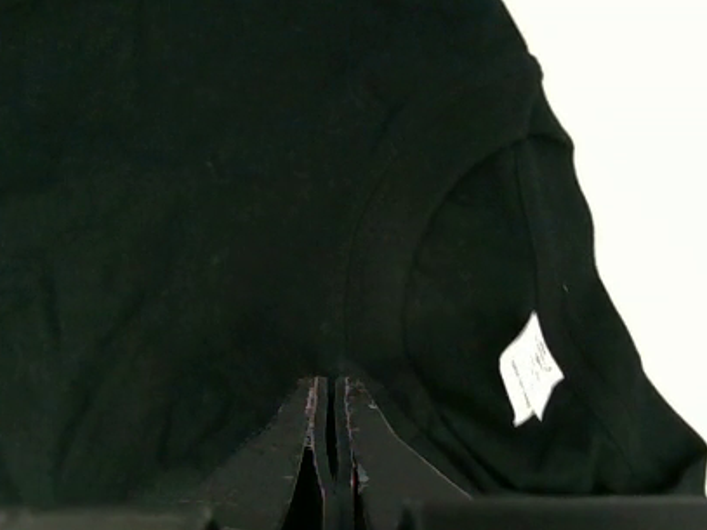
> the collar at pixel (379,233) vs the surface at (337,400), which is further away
the collar at pixel (379,233)
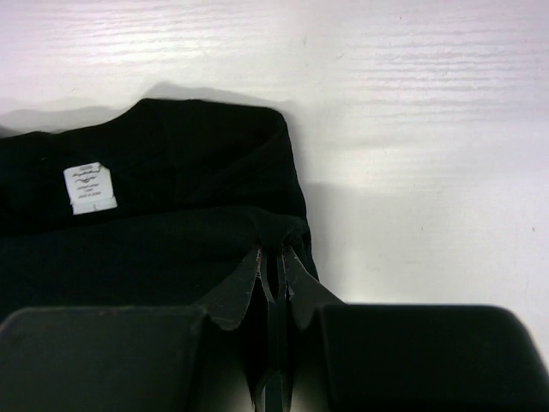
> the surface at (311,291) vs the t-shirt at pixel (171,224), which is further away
the t-shirt at pixel (171,224)
